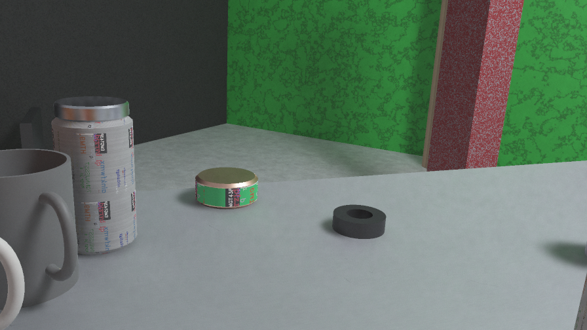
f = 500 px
* **more distant of the mug at (38, 222) / the can at (226, 188):** the can
* **estimated depth of the spot at (223, 281):** 47.4 centimetres
* **depth at the spot at (498, 114):** 201.5 centimetres
